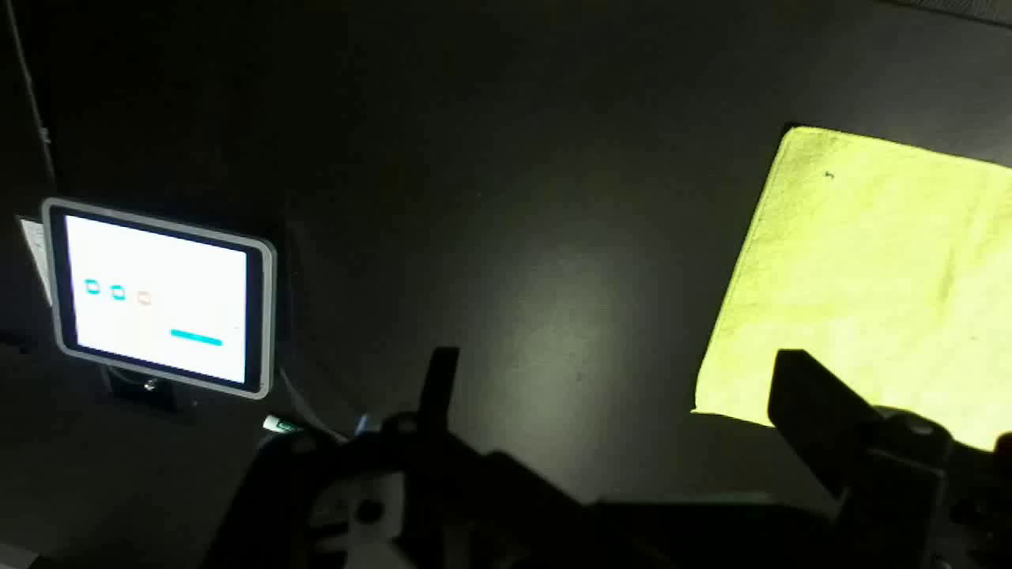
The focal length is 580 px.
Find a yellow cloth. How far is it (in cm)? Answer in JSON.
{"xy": [873, 277], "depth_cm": 52.2}
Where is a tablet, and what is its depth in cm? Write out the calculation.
Location: (163, 283)
Edges: (50, 276), (273, 322)
Apparent size = √((273 − 50)² + (322 − 276)²) = 228 px
Physical size ≈ 26.7 cm
Distance from the camera = focal length × physical size ÷ apparent size = 580 × 26.7 ÷ 228 = 67.9 cm
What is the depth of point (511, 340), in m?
0.646
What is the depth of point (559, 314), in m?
0.614
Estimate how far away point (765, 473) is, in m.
0.668
